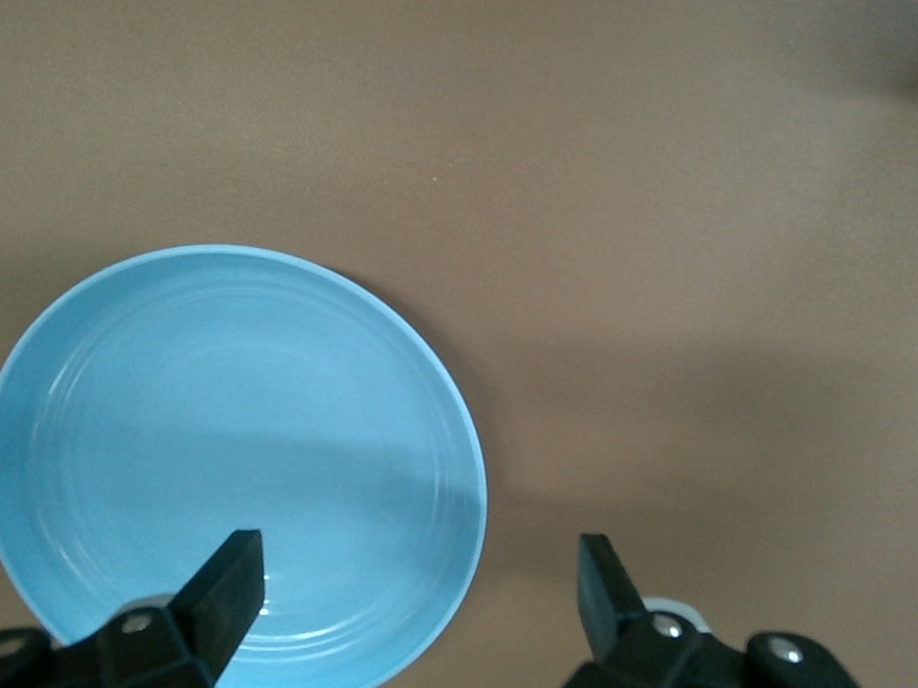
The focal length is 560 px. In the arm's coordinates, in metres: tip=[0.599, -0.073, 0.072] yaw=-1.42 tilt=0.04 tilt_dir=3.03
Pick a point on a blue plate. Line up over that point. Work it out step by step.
Blue plate: at (205, 393)
Spot straight below the gripper: (436, 466)
Gap right in the picture ≈ -0.096 m
Gap up in the picture ≈ 0.031 m
Picture right, in the arm's axes = (cos(yaw), sin(yaw)) = (cos(-1.42), sin(-1.42)) = (0.150, -0.989)
Picture up, in the arm's axes = (-sin(yaw), cos(yaw)) = (0.989, 0.150)
Move = gap right · picture right + gap up · picture up = -0.096 · (0.150, -0.989) + 0.031 · (0.989, 0.150) = (0.016, 0.100) m
Goal = tip + move = (0.599, -0.073) + (0.016, 0.100) = (0.615, 0.027) m
Length of the move = √(0.016² + 0.100²) = 0.101 m
Lined up to begin with (within 0.02 m)? 0.101 ≥ 0.02, so no
